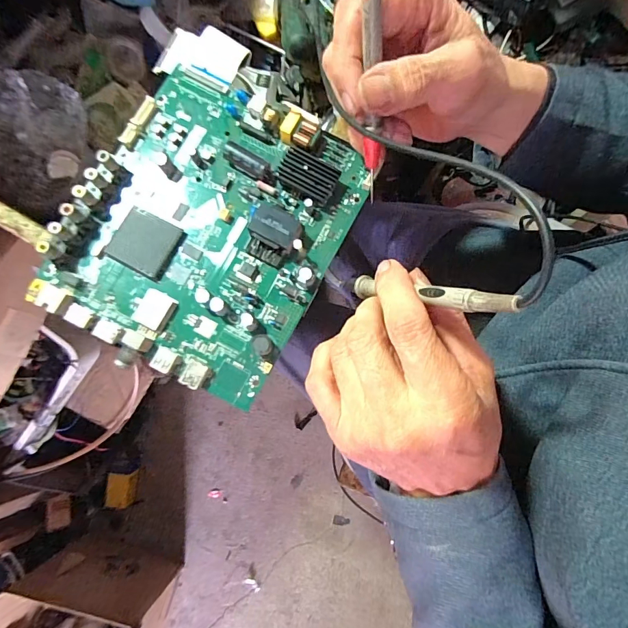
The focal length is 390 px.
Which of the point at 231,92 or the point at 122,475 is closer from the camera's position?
the point at 231,92

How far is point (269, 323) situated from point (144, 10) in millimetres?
316

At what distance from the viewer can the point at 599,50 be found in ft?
1.842

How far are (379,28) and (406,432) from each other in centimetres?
19.5

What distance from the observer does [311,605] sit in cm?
87.8

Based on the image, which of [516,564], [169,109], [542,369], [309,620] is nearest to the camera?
[516,564]

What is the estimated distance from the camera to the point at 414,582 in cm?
23.9

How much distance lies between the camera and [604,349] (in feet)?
0.726

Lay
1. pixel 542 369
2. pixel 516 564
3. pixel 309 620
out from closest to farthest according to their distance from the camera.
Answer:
pixel 516 564 → pixel 542 369 → pixel 309 620

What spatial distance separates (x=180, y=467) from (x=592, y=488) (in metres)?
0.986

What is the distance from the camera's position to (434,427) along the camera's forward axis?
0.552 feet

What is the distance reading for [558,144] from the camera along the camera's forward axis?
284mm

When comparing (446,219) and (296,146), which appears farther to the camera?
(446,219)

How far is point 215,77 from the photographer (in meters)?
0.296

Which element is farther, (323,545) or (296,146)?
(323,545)

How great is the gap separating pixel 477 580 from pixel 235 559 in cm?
86.6

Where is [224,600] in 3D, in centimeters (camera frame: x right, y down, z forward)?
(-20.9, 67.3, 88.9)

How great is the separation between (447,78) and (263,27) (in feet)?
0.897

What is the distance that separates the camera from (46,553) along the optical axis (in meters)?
0.885

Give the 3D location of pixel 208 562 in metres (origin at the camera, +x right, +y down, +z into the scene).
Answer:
(-0.248, 0.591, 0.907)

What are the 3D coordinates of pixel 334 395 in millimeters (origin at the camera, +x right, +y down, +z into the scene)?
(12, 44, 208)

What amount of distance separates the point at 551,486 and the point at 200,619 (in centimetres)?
100.0

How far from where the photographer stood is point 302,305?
0.880 ft
